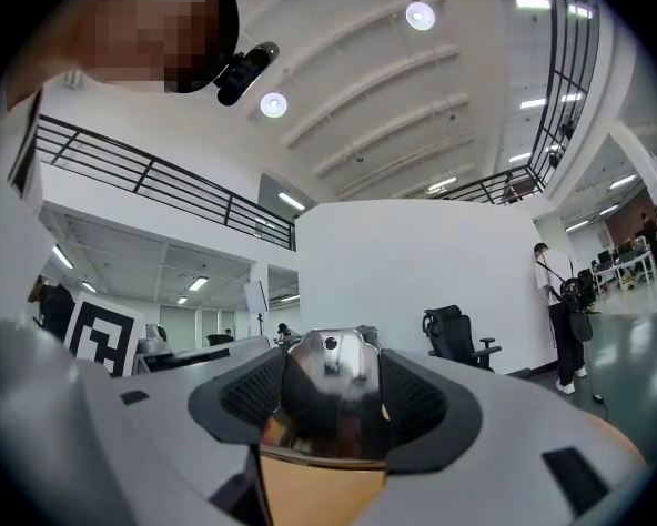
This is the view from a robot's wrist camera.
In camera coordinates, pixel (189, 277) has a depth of 358.0 cm.
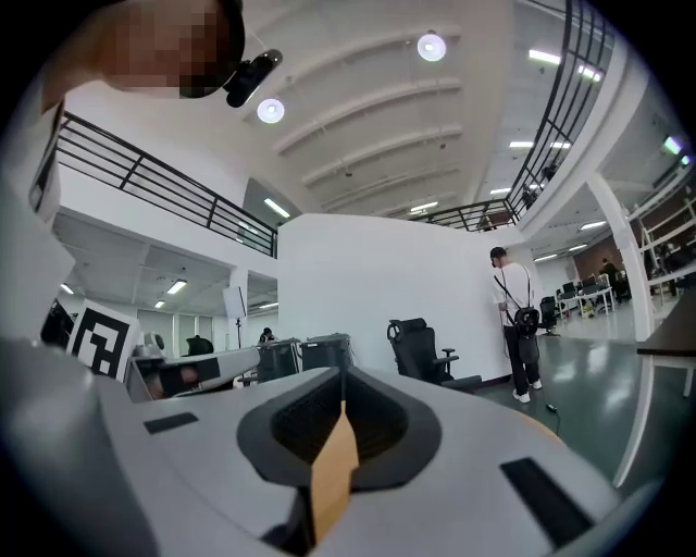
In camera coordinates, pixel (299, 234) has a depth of 367.9 cm.
